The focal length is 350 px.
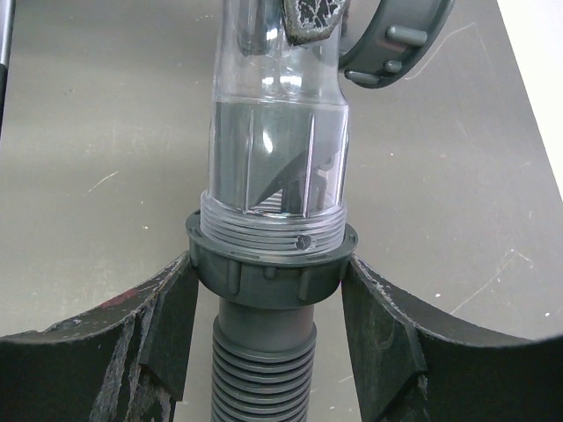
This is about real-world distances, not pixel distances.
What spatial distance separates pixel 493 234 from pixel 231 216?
443 millimetres

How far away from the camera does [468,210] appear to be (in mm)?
439

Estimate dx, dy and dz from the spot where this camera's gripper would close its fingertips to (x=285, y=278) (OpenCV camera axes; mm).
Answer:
(5, 2, -32)

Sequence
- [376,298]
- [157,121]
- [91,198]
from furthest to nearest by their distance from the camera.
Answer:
[157,121] > [91,198] > [376,298]

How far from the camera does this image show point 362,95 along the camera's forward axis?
420mm

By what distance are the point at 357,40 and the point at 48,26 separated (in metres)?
0.310

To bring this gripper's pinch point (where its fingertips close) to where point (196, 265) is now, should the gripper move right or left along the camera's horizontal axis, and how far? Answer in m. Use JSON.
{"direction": "left", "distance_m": 0.028}

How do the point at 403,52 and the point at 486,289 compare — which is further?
the point at 486,289

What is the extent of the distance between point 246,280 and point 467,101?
20.39 inches

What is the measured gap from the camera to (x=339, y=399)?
30.2 cm

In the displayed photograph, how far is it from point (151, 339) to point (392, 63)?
11.0cm

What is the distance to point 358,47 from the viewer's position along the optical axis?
10.5 cm

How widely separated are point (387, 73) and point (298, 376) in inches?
4.64

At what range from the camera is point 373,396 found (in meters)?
0.102

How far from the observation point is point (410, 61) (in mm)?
111

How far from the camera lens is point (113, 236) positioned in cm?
26.6

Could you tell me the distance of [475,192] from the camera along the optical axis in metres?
0.454

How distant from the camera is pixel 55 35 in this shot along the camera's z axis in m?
0.292

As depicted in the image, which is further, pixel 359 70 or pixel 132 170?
pixel 132 170

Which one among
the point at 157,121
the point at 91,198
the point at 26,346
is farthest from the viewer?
the point at 157,121

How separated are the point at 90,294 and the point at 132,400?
205 mm

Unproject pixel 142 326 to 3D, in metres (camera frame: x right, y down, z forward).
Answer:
(-0.033, 0.027, 0.081)

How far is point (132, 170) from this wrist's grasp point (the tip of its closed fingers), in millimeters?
190

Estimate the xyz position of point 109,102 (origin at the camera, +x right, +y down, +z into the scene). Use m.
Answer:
(-0.148, -0.096, 0.294)

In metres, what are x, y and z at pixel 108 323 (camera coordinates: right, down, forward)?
(-0.038, 0.024, 0.075)

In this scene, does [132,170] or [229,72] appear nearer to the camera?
[229,72]

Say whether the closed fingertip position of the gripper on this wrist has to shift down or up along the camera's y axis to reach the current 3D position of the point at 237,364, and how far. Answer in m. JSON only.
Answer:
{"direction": "down", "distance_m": 0.036}
